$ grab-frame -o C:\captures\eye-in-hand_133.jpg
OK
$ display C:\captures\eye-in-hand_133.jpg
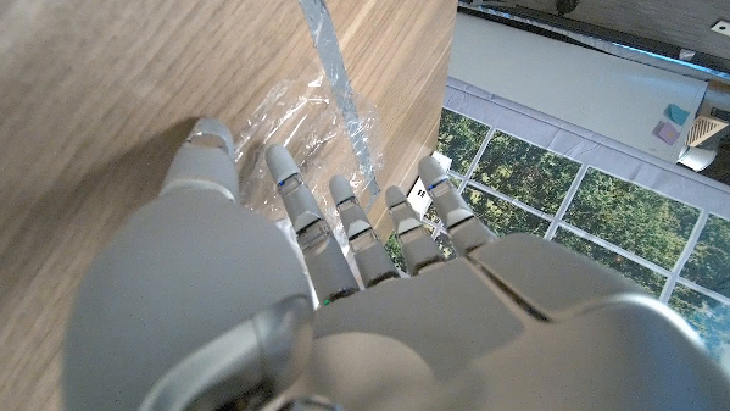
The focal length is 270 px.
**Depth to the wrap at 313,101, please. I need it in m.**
0.188 meters

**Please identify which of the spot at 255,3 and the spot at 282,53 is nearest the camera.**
the spot at 255,3

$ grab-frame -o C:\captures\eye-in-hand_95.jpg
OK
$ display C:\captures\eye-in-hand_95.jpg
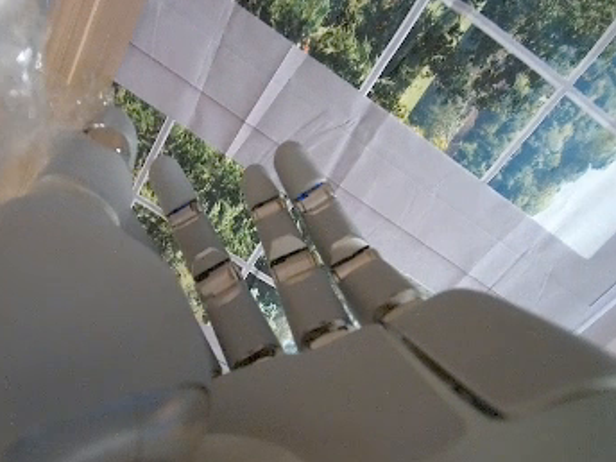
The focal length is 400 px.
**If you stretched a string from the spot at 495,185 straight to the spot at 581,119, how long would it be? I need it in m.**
0.111 meters

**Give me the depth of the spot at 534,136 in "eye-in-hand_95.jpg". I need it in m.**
0.600 meters

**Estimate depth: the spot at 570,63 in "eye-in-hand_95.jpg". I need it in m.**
0.574 meters

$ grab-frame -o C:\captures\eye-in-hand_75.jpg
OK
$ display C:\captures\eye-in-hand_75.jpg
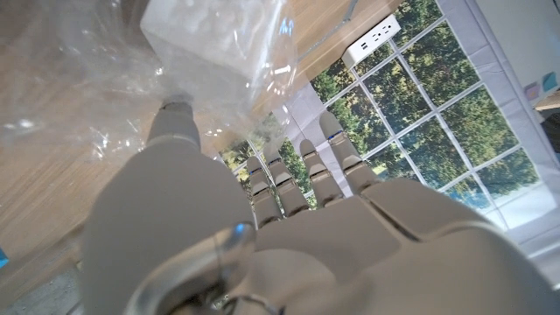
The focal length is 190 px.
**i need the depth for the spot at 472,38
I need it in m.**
0.538 meters

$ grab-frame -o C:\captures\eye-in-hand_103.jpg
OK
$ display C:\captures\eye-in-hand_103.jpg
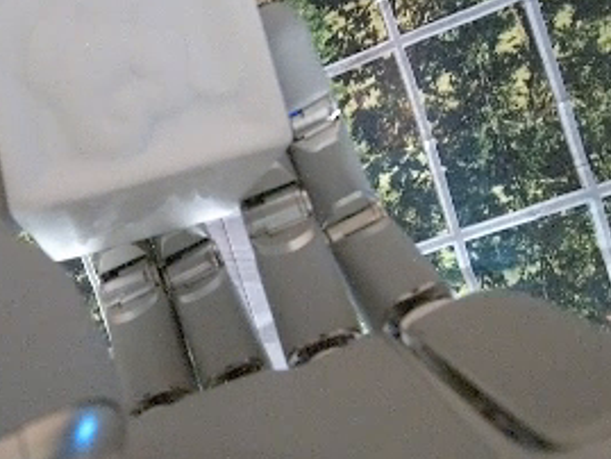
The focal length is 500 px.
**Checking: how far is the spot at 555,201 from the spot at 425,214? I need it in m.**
0.123 meters

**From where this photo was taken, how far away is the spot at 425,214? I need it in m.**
0.590 meters

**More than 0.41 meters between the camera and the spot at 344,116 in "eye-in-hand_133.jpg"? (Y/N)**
N

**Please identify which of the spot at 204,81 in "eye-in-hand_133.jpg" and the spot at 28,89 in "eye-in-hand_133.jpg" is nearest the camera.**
the spot at 28,89 in "eye-in-hand_133.jpg"

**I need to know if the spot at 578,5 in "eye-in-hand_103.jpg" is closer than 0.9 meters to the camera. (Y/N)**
Y

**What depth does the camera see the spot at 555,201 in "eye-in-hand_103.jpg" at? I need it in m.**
0.600 meters

